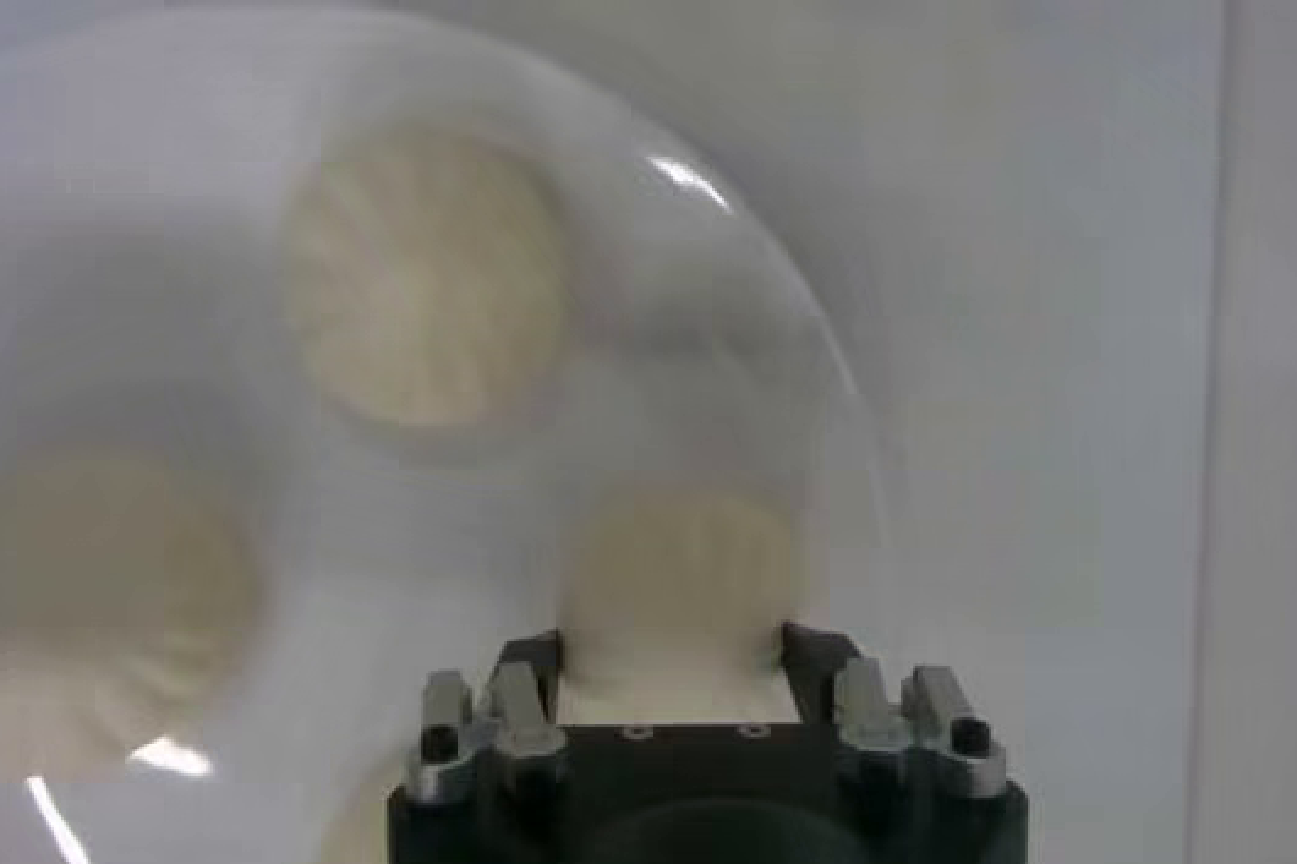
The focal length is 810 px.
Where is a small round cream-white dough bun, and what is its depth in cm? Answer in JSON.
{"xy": [64, 593], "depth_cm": 23.4}
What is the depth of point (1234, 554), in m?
0.32
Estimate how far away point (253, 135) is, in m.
0.22
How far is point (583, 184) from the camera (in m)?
0.24
